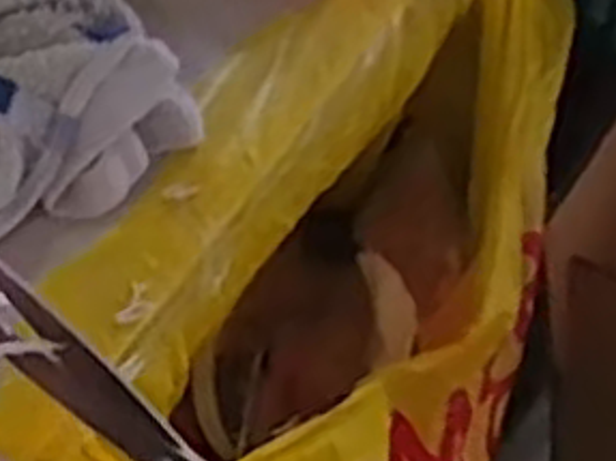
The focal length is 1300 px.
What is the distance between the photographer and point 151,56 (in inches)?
17.57

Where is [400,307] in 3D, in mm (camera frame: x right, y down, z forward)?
(43, 36, 613)

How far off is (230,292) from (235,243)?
0.020 metres

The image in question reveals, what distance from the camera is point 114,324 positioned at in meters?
0.416

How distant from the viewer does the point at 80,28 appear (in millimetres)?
441

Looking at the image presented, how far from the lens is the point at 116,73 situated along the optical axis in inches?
17.22

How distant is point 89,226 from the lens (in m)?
0.440

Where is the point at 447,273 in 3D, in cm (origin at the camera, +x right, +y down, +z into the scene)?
(6.9, 2.1, 64.6)

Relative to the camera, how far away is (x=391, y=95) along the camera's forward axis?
528mm

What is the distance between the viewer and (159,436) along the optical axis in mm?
345

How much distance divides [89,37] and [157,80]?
2.8 cm

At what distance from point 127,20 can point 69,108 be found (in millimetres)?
43

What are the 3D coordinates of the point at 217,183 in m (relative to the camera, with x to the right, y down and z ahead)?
(-0.032, -0.016, 0.453)

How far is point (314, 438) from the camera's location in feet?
1.507

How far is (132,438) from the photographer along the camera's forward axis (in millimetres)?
349

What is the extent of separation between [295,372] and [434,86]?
0.531ft

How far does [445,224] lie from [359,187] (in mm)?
48

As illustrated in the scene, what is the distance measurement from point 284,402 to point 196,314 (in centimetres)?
19.9
